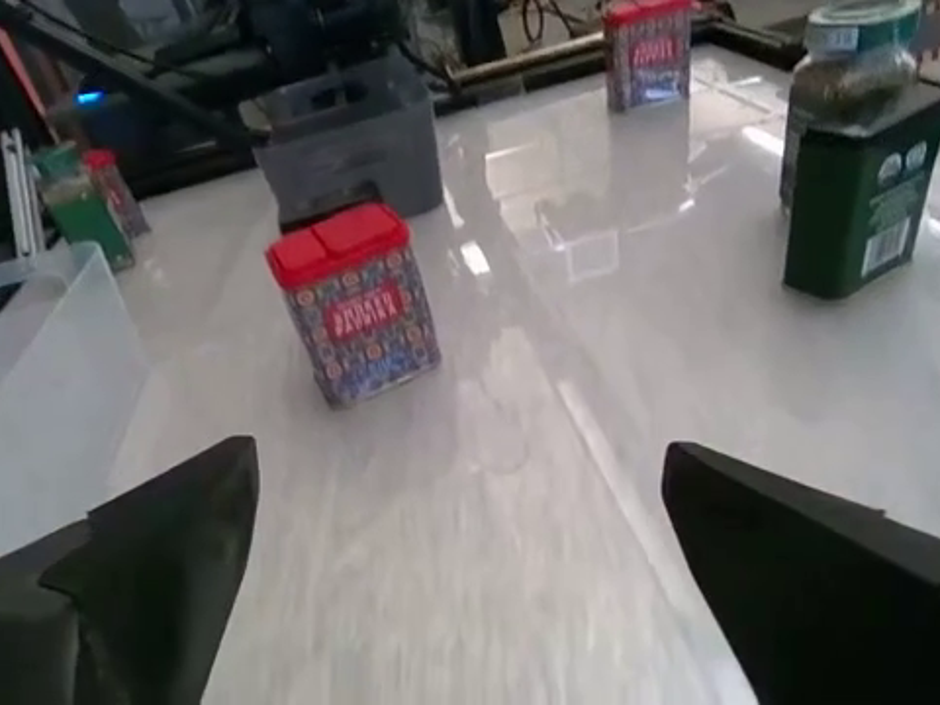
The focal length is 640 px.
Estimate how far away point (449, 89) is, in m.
0.76
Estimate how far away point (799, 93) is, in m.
0.35
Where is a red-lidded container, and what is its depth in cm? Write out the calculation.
Position in the image: (343, 261)
Endpoints: (327, 220), (395, 385)
Apparent span = √((395 − 327)² + (385 − 220)²) = 178 px
Actual span ≈ 9.0 cm
Depth = focal length × actual span / apparent span = 640 × 9.0 / 178 = 32.4 cm
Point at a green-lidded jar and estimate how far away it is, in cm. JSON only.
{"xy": [856, 71], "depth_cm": 32.2}
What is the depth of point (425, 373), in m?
0.33
